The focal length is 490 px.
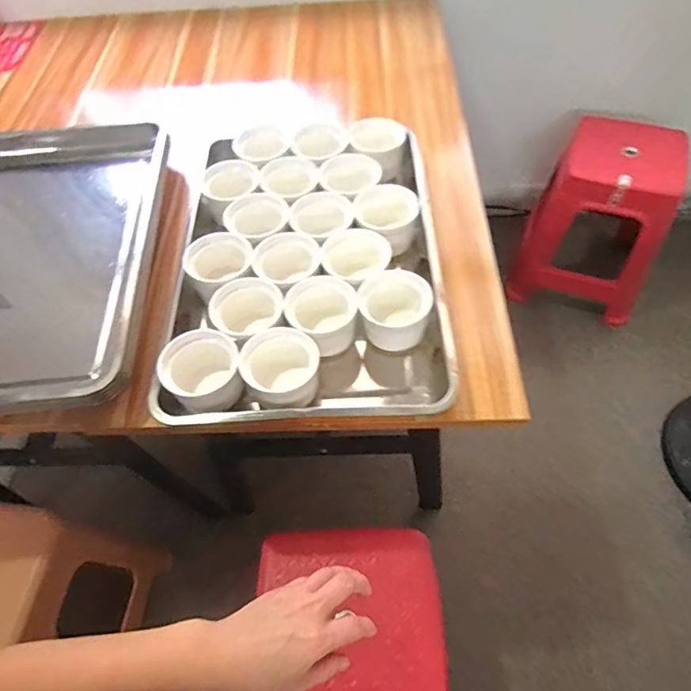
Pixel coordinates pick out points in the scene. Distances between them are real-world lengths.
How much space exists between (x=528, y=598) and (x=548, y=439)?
0.50 meters

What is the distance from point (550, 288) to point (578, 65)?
69.8 cm

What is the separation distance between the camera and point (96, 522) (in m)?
1.30

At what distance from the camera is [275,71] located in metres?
1.14

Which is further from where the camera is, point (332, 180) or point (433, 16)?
point (433, 16)

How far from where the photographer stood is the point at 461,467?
4.331 feet

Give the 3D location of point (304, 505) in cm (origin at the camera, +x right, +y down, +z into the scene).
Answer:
(-11.1, 43.4, 130.1)

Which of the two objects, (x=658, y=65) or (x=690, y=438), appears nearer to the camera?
(x=690, y=438)

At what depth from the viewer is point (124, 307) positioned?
2.190 ft

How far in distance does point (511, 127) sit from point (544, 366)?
2.737 ft

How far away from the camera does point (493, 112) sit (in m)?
1.68

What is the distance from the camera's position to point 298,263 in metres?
0.73

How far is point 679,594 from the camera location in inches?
45.49

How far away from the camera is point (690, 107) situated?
1611 millimetres

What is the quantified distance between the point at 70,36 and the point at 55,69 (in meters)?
0.16

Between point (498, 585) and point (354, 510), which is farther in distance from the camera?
point (354, 510)

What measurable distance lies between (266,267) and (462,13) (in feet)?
4.04

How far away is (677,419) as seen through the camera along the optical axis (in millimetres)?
1363

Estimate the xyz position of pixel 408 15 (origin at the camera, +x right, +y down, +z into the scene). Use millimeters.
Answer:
(153, -796, 1221)

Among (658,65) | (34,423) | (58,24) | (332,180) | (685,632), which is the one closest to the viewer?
(34,423)

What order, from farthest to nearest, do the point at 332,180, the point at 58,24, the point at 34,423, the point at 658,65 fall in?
the point at 658,65
the point at 58,24
the point at 332,180
the point at 34,423

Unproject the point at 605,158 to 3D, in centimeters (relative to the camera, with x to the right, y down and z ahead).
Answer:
(68.9, -49.4, 132.6)

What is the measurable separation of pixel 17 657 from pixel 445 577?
1095 mm
